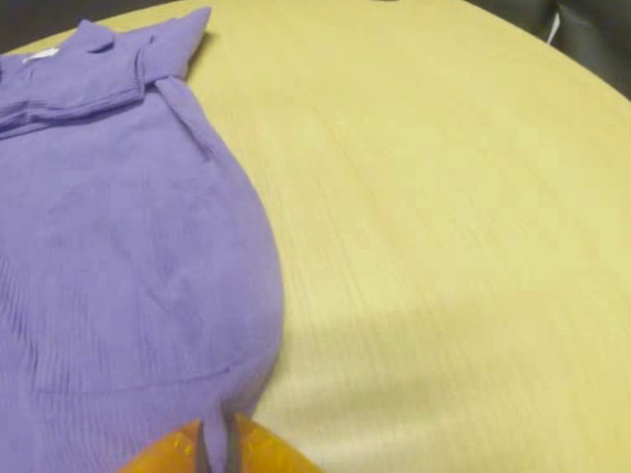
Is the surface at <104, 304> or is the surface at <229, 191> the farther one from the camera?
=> the surface at <229, 191>
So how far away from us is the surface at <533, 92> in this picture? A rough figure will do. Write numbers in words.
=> thirty-one centimetres
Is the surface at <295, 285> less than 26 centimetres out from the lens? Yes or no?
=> yes
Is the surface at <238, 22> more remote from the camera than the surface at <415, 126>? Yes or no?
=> yes
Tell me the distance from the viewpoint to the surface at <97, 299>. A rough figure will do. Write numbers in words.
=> eighteen centimetres
